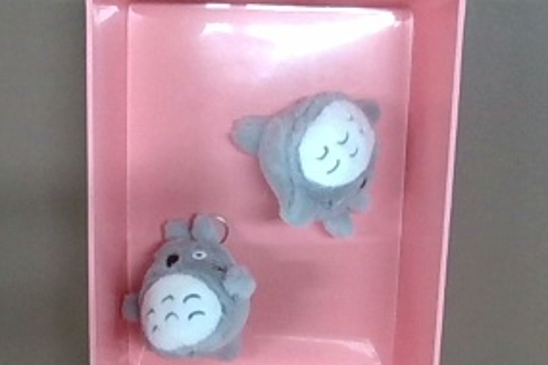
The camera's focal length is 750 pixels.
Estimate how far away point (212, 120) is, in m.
0.58
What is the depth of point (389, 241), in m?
0.60
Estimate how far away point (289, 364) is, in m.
0.62
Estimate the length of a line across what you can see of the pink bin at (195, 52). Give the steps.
Real size ≈ 24.4 cm
Edges: (89, 202), (448, 209)
Size in pixels = √((448 - 89)² + (209 - 202)²) = 359 px
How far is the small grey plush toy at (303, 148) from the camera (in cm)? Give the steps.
Real size ≈ 9.0 cm
Edges: (293, 223), (310, 97)
Size in pixels = √((310 - 293)² + (223 - 97)²) = 127 px
Depth = focal length · real size / size in pixels = 750 · 9.0 / 127 = 53.1 cm
